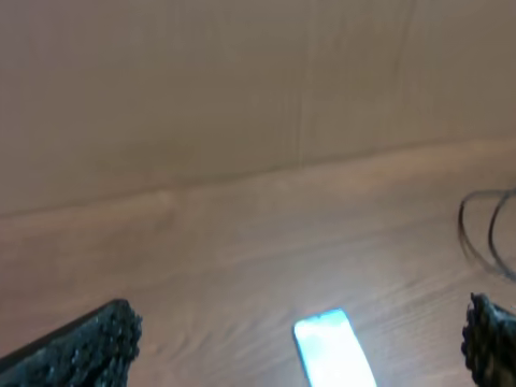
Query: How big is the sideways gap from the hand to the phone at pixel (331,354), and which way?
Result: right 3.4cm
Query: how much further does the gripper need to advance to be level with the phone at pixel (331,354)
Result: approximately 23.8cm
